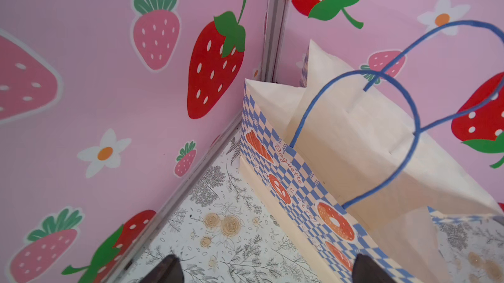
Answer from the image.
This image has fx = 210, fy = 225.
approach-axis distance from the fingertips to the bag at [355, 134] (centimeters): 21.4
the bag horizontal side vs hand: right
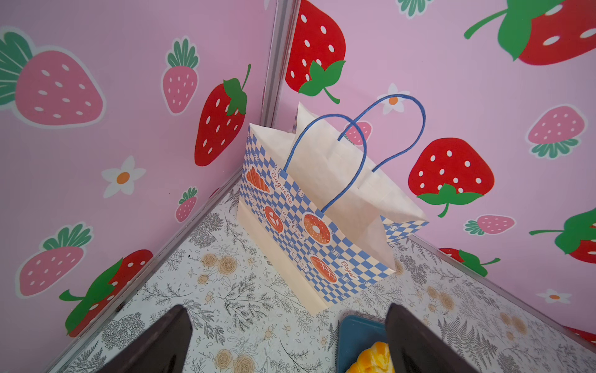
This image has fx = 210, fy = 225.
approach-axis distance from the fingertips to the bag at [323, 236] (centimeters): 16.4
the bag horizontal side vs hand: right
